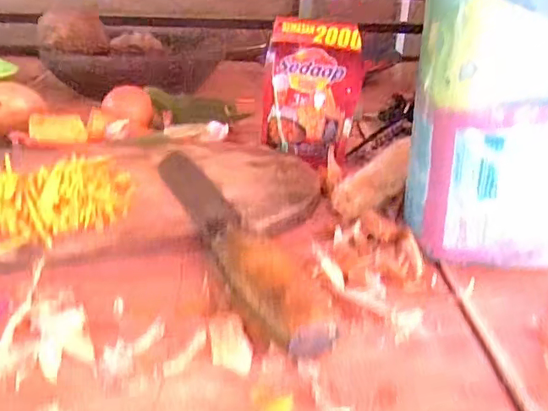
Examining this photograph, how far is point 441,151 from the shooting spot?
0.902 feet

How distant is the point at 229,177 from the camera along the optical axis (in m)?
0.373

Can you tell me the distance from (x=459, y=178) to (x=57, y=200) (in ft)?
0.732

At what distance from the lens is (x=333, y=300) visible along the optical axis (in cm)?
25.8

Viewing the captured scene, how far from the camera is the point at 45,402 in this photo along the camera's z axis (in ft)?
0.648

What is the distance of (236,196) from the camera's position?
1.120 ft

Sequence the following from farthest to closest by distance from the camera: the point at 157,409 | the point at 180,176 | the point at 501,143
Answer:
the point at 180,176, the point at 501,143, the point at 157,409

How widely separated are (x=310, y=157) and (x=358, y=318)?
0.208 m

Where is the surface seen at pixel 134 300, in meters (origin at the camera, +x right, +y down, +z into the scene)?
(-0.068, 0.046, 0.255)

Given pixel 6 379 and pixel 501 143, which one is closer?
pixel 6 379

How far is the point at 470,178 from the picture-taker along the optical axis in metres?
0.272

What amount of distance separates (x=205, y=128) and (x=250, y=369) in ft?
0.961

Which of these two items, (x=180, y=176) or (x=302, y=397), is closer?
(x=302, y=397)

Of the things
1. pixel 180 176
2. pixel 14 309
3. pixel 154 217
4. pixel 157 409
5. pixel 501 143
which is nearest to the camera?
pixel 157 409

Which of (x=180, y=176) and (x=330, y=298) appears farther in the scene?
(x=180, y=176)

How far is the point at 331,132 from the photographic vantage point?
0.428 m

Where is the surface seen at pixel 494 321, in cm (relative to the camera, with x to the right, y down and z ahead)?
(10.4, 5.5, 25.1)

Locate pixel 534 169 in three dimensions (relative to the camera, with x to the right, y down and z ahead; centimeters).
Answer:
(13.2, -1.8, 27.1)

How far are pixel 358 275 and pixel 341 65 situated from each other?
210mm

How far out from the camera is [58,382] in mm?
207

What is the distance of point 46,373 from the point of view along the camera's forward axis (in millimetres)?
210

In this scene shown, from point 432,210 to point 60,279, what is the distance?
0.198m

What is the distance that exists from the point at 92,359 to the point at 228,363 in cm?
5.6
